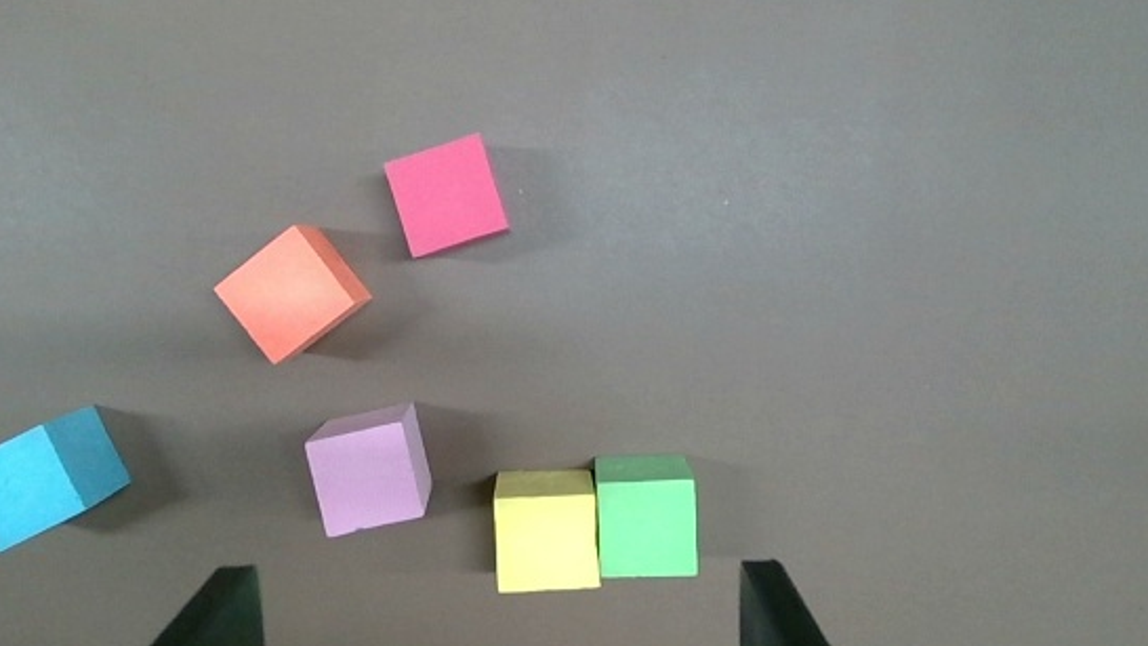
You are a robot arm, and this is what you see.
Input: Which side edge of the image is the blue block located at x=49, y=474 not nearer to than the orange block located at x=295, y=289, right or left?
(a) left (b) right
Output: b
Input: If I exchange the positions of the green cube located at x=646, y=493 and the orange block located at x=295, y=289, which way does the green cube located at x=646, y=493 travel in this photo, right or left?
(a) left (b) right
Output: a
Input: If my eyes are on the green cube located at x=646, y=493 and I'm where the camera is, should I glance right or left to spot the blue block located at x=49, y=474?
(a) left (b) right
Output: a
